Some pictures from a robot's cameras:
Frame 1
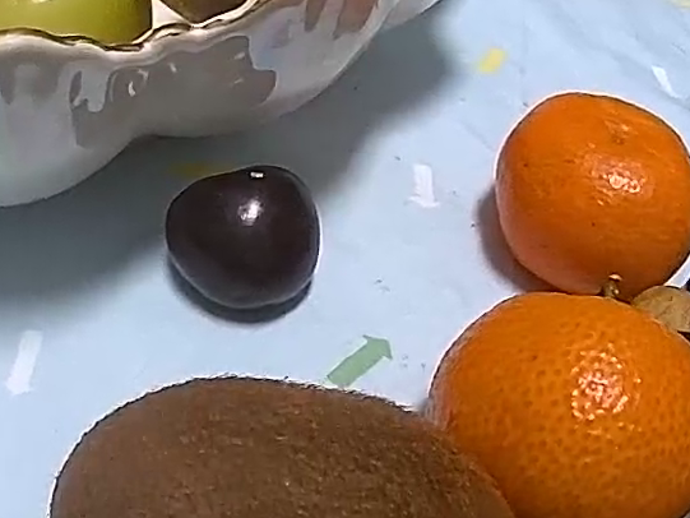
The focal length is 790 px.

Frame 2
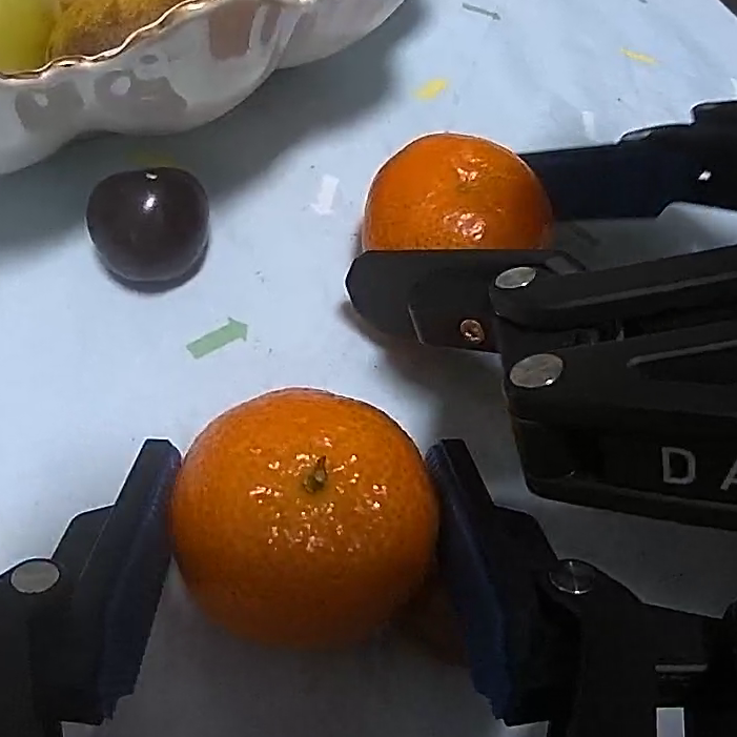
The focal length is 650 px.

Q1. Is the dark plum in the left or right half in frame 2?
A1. Left.

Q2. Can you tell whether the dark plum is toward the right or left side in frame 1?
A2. Left.

